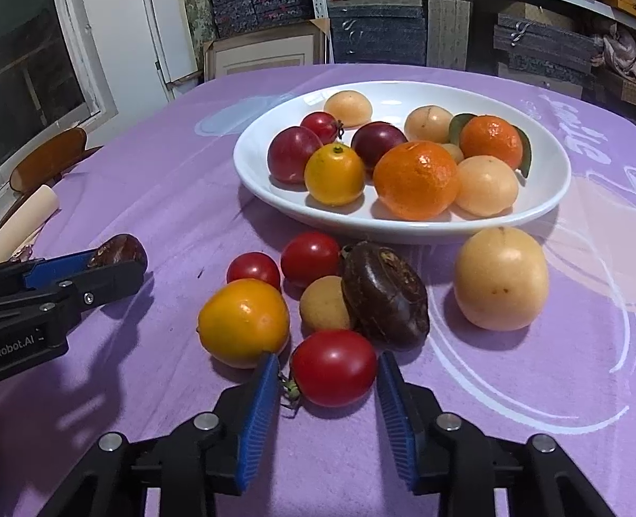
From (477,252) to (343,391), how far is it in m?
0.077

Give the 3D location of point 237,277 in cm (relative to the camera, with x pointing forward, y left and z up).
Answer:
(15.5, 4.0, -0.9)

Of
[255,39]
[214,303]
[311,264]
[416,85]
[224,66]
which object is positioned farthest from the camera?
[224,66]

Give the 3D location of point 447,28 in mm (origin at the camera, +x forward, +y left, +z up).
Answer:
(944, -488, 900)

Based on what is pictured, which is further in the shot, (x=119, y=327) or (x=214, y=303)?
(x=119, y=327)

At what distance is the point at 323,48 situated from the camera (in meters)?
1.111

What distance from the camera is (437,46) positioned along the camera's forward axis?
101.8 cm

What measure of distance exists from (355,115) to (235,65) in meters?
1.333

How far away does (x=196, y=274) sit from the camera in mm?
191

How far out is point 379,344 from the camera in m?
0.128

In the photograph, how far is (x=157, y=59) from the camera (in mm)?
1168

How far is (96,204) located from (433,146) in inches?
13.48

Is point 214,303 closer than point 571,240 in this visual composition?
Yes

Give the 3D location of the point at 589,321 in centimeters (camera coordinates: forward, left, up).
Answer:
(12.7, -14.7, -3.1)

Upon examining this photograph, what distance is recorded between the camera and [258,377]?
0.328ft

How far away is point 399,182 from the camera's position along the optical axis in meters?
0.164

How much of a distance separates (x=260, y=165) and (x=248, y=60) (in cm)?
134.1

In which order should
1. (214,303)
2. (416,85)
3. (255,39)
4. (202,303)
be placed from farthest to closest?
1. (255,39)
2. (416,85)
3. (202,303)
4. (214,303)

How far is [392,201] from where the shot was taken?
6.69 inches

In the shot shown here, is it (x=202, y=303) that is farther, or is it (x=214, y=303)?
(x=202, y=303)

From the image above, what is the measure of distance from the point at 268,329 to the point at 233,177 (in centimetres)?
18.8

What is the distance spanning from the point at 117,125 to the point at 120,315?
54.00 inches

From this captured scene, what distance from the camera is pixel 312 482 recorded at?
0.102 meters
